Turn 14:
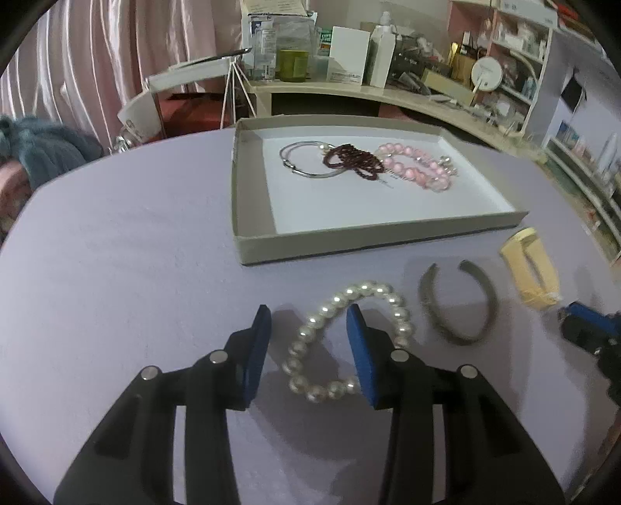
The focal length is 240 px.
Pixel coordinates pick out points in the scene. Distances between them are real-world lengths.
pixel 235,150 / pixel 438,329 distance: 21.0 centimeters
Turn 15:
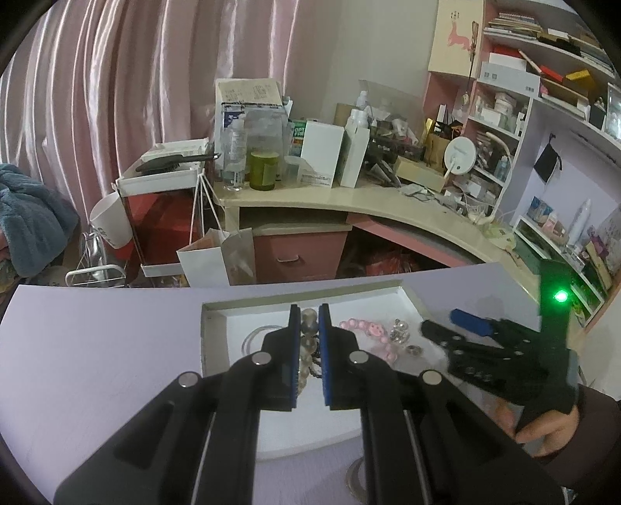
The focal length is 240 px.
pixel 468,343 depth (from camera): 16.0 centimeters
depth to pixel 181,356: 22.5 centimeters
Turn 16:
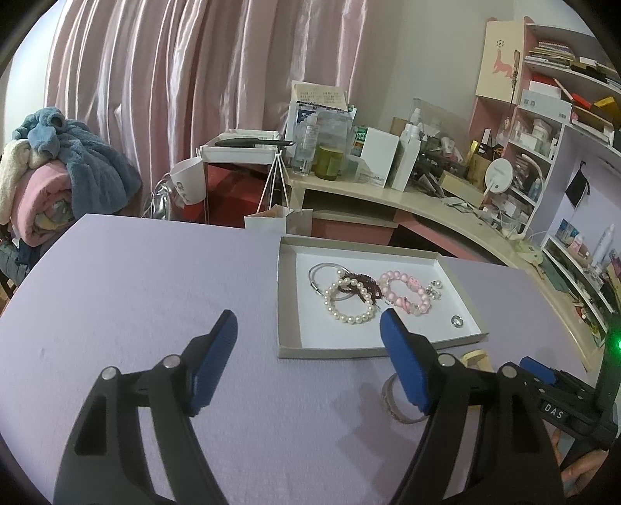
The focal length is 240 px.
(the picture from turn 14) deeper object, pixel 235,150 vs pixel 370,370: pixel 235,150
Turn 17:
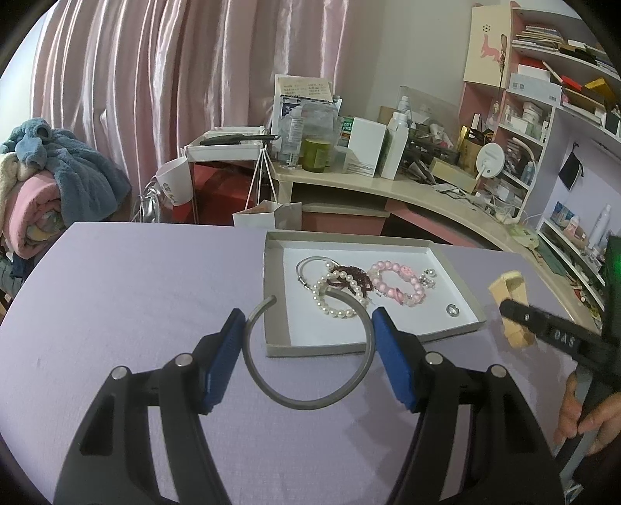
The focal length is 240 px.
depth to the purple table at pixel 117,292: 23.8 centimeters
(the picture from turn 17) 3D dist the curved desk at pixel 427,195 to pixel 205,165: 77.6 centimeters
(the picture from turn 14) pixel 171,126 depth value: 46.1 centimeters
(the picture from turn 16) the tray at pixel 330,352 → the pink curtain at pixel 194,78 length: 99.4 centimeters
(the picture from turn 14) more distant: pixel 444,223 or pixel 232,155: pixel 232,155
